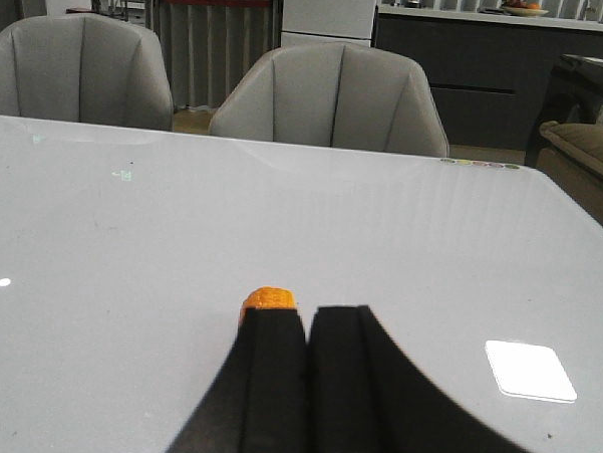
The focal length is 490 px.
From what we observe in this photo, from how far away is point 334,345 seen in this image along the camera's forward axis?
0.341ft

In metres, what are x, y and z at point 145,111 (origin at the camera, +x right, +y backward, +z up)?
(-0.343, -1.086, 0.253)

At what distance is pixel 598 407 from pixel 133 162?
65.0 cm

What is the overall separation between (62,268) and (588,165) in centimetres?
134.7

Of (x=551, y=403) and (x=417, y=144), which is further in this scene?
(x=417, y=144)

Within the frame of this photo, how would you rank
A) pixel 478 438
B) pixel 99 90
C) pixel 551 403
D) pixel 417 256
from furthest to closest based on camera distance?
pixel 99 90, pixel 417 256, pixel 551 403, pixel 478 438

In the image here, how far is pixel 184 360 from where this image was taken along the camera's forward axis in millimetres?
380

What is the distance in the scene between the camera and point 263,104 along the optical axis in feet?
3.349

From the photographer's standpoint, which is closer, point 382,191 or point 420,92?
point 382,191

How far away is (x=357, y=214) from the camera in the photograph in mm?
643

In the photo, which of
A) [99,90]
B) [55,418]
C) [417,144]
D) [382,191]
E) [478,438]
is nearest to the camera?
[478,438]

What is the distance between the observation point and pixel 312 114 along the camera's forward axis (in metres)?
1.043

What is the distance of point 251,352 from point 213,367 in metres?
0.293

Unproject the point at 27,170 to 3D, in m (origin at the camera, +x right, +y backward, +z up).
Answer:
(-0.383, -0.693, 0.079)

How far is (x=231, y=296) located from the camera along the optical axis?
17.97 inches

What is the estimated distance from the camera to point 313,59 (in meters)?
1.037

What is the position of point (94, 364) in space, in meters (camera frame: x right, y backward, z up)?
(-0.152, -0.369, -0.101)

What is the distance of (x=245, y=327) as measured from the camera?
0.355ft

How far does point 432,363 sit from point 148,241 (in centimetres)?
31.6

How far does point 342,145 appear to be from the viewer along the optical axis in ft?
3.458

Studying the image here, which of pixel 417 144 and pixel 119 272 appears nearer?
pixel 119 272

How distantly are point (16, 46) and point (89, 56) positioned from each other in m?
0.154

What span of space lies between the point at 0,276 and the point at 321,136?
2.359 ft
